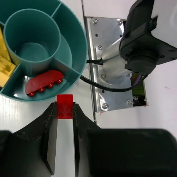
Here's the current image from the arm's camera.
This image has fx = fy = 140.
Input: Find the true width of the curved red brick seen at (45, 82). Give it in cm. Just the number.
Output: 2
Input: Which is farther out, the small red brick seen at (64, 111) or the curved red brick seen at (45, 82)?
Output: curved red brick
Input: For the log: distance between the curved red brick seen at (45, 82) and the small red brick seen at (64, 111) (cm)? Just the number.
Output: 8
